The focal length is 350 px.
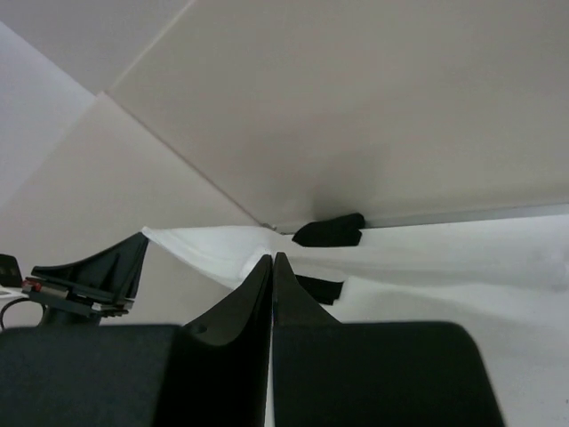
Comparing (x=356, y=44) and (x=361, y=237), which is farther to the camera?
(x=361, y=237)

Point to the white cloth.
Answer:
[210,247]

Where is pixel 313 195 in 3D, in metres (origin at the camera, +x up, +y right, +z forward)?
(0.048, 0.062, 0.793)

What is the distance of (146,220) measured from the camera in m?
0.835

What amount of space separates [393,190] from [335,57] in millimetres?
294

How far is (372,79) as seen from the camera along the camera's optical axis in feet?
1.544

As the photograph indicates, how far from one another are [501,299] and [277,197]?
1.698 feet

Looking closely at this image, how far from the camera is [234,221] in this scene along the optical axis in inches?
40.19

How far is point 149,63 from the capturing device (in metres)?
0.620

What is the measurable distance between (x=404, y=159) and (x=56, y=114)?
28.49 inches

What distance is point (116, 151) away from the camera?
797 millimetres

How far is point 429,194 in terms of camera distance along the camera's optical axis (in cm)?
63.6

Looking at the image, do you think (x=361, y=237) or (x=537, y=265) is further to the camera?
(x=361, y=237)

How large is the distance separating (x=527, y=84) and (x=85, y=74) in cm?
79.3

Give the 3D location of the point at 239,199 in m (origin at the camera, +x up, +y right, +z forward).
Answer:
(0.046, -0.128, 0.963)

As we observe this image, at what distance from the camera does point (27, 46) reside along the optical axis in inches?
28.13

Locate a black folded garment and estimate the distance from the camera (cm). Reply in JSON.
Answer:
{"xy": [329, 229], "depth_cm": 81.2}

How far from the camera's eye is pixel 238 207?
1.021 m

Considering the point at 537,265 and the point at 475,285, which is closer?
the point at 537,265
